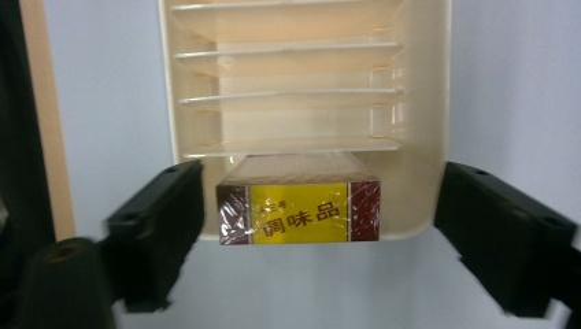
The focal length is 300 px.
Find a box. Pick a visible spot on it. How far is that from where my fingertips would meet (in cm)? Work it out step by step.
Where the fingertips would meet: at (313, 181), depth: about 11.2 cm
Box: at (295, 198), depth: about 10.6 cm
Forward = object depth - fingertip depth = 10.6 - 11.2 = -0.6 cm
Right of the fingertips: about -0.7 cm
Down from the fingertips: about 0.5 cm
Distance = sqrt(forward^2 + right^2 + down^2) = sqrt((-0.6)^2 + (-0.7)^2 + 0.5^2) = 1.0 cm
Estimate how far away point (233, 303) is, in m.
0.249
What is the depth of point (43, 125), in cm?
25.1
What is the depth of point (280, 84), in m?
0.222
